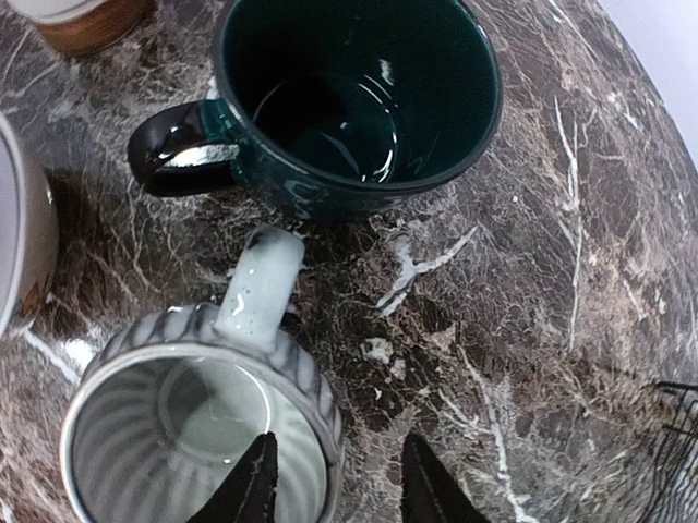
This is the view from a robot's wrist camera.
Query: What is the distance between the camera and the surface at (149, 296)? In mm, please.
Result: I'd estimate 157 mm.
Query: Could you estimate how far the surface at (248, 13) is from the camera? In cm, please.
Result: Somewhere near 9.5 cm.
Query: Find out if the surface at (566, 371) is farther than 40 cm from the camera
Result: No
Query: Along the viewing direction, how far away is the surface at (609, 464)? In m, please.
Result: It's about 0.214 m away.
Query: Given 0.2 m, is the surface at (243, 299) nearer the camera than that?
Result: Yes
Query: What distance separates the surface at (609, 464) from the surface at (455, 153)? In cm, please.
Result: My estimate is 28.6 cm.
